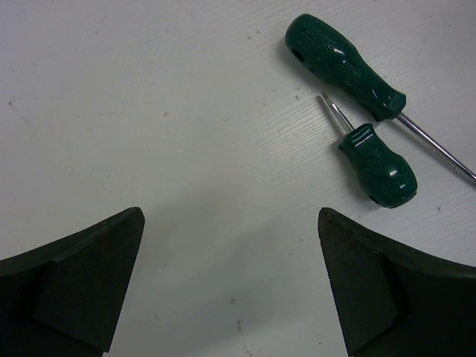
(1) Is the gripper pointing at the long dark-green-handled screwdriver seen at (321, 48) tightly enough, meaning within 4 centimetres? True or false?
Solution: False.
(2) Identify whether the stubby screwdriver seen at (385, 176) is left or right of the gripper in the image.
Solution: Right.
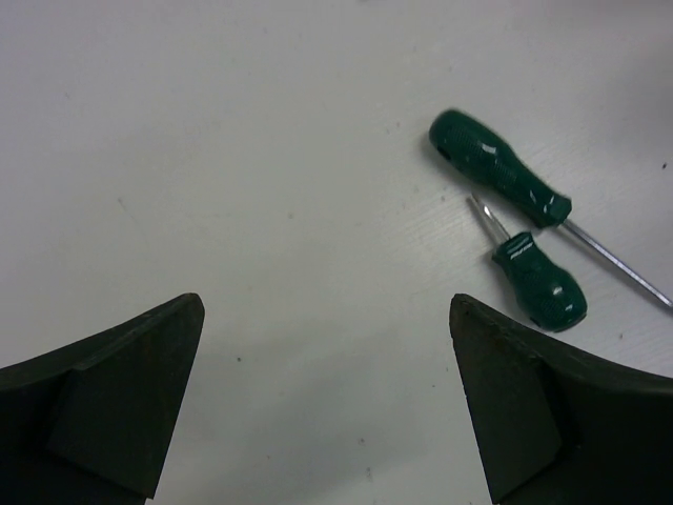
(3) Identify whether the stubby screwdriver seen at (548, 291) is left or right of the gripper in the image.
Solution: Right.
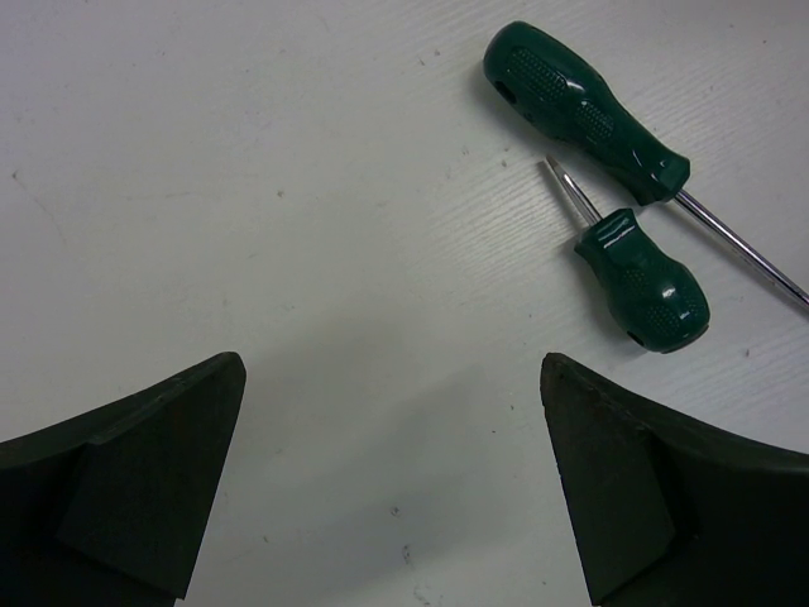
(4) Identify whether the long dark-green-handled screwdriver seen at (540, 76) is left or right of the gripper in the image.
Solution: Right.
